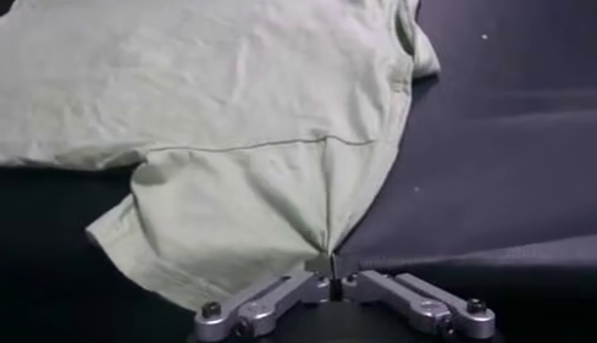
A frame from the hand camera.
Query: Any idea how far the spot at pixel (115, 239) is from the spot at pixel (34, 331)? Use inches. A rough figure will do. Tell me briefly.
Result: About 3 inches.
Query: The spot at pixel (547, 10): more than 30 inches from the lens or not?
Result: no
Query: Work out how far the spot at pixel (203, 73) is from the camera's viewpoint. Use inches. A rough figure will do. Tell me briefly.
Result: The depth is 15 inches.
